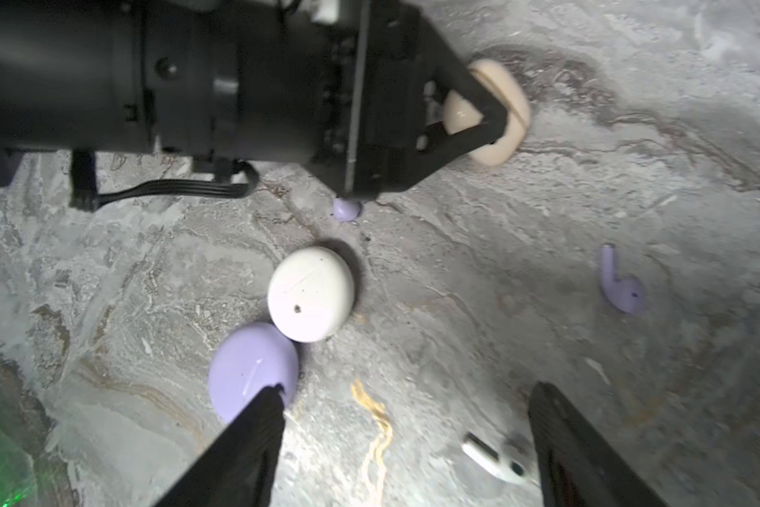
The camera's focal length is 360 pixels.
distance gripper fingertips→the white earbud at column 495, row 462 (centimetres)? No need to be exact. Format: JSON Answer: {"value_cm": 11}
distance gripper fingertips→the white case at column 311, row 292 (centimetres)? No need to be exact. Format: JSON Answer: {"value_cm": 12}
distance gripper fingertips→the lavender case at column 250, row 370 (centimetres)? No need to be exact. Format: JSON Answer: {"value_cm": 13}
